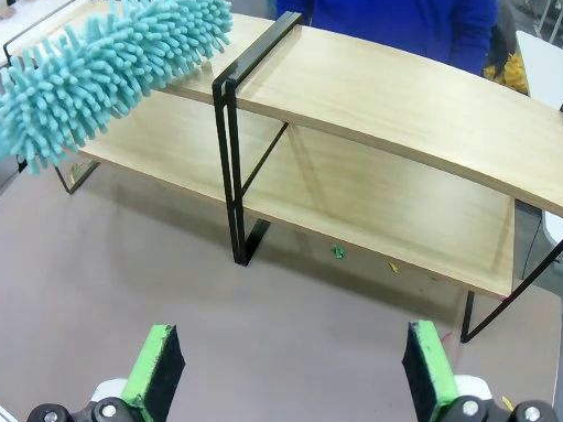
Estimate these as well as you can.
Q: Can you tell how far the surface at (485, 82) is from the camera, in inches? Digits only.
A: 17.7
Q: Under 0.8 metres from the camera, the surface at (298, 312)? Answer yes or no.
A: Yes.
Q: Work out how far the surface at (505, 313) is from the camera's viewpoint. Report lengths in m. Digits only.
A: 0.614
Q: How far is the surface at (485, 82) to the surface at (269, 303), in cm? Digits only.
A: 46.1
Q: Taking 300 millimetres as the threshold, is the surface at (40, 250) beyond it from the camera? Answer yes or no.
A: Yes.
